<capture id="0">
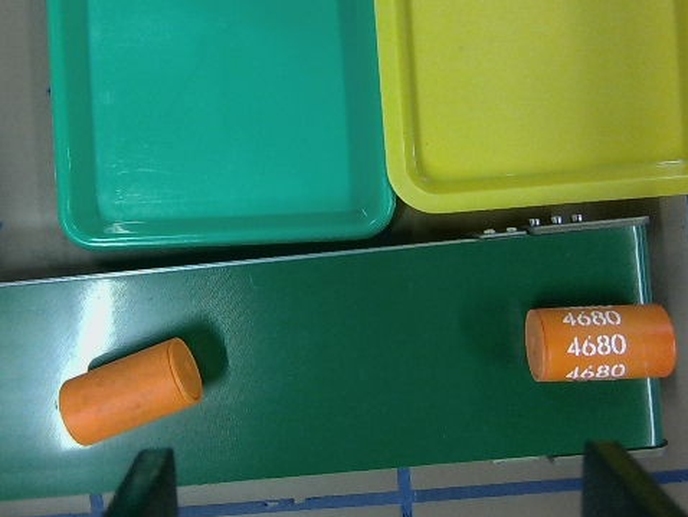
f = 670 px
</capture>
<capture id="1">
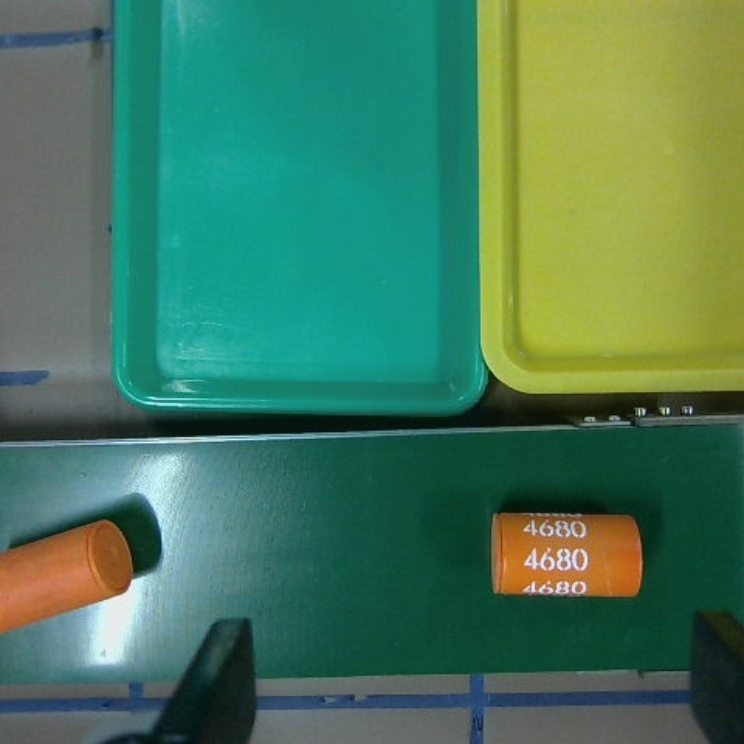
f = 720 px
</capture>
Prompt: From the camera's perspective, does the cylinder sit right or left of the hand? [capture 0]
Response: right

